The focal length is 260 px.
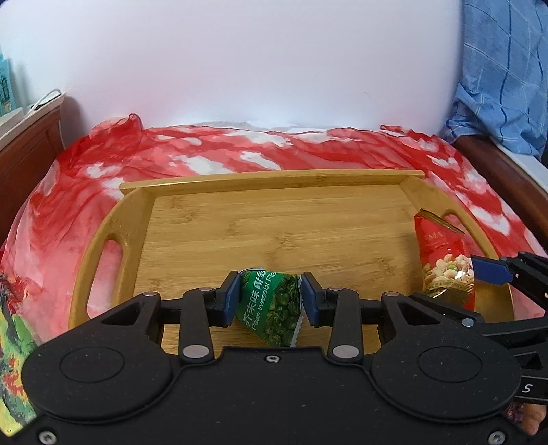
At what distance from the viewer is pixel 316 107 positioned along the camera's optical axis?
1.696 ft

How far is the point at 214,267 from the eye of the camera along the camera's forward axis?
198 millimetres

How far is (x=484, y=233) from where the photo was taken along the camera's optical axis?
0.193 metres

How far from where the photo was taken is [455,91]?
1.581 ft

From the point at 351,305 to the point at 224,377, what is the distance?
54mm

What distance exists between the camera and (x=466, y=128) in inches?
18.57

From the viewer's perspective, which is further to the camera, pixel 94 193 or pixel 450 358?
pixel 94 193

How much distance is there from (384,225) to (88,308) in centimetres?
27.3

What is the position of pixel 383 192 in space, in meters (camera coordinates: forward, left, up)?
(0.284, -0.132, 0.028)

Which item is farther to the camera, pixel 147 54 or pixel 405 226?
pixel 147 54

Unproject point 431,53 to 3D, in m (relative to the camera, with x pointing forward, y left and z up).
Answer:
(0.421, -0.372, 0.382)

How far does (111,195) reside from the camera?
0.269 metres

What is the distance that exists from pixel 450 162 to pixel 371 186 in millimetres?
302

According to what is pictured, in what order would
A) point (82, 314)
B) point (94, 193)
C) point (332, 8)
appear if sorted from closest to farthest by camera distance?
point (82, 314) < point (94, 193) < point (332, 8)

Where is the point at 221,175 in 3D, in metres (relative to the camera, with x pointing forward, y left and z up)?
(0.268, 0.055, 0.044)

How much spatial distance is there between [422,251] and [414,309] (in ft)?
0.370

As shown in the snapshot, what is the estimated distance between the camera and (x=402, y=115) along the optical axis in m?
0.536

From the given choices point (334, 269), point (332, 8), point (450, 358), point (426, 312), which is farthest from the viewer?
point (332, 8)

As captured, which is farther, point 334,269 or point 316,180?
point 316,180

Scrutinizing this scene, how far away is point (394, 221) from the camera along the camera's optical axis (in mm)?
248

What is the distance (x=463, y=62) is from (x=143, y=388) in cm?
71.8

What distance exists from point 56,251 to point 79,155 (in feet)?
0.938

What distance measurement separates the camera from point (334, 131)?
0.458 meters
